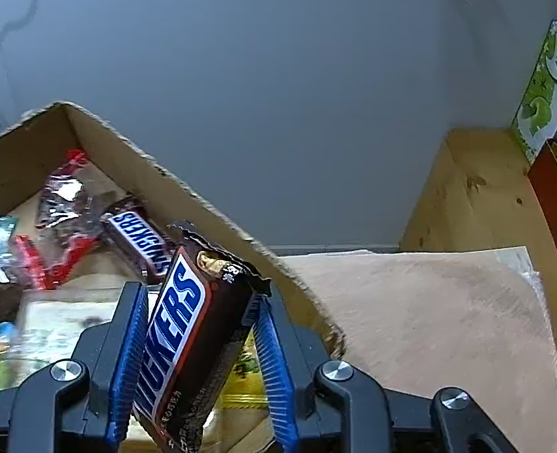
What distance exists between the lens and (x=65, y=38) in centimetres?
48.9

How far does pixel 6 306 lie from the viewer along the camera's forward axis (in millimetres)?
203

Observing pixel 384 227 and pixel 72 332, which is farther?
pixel 384 227

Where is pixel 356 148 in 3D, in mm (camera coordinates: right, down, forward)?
(144, -137, 710)

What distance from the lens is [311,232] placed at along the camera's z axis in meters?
0.919

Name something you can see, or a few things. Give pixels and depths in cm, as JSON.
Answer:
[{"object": "tan table cover", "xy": [422, 322], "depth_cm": 22.8}]

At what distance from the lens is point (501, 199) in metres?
0.592

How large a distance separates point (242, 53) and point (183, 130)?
0.607ft

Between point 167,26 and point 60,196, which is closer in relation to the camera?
point 60,196

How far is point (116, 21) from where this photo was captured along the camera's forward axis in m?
0.480

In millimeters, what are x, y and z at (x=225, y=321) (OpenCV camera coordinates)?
(-13, 25, 104)

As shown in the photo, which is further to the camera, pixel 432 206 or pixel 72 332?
pixel 432 206

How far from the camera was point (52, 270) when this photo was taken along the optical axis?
0.737 ft

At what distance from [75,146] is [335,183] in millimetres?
574

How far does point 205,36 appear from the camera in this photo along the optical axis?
20.26 inches

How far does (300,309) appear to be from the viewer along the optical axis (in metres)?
0.180

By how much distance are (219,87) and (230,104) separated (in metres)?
0.038

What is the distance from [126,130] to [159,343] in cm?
62.1
